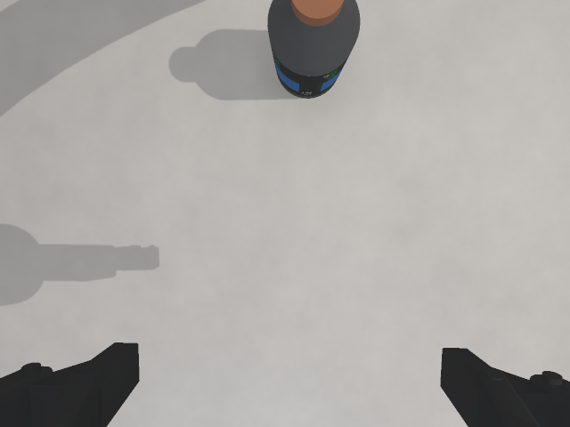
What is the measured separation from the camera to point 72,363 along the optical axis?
1.452 ft

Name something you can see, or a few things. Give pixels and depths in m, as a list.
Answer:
- bottle (312,42): 0.252 m

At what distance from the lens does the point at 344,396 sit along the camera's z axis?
1.442ft

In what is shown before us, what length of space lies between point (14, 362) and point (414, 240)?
449 mm

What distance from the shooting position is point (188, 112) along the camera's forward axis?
0.405m

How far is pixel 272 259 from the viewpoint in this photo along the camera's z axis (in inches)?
16.61

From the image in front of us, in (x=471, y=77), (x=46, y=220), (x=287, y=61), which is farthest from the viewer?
(x=46, y=220)

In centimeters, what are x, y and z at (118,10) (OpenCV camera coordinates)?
(-16.1, -19.7, 39.4)

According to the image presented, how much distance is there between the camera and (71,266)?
0.428 m

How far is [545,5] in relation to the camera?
0.384 m

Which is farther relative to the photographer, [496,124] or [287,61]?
[496,124]

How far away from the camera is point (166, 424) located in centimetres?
44.9

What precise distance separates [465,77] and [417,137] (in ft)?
0.235

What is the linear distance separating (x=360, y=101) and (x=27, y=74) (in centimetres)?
33.1

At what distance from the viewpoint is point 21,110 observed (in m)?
0.409

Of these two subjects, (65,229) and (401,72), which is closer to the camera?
(401,72)

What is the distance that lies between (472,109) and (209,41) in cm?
26.5

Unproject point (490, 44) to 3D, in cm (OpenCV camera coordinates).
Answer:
(19.6, -16.1, 39.0)
